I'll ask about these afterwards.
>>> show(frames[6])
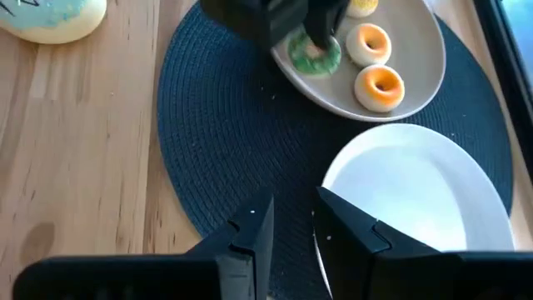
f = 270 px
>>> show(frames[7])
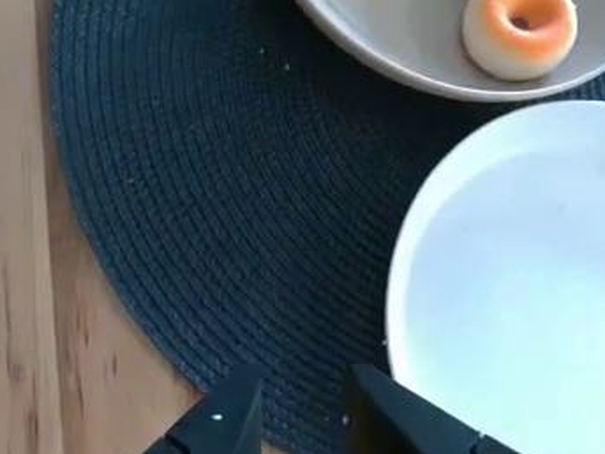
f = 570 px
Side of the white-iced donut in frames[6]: right.
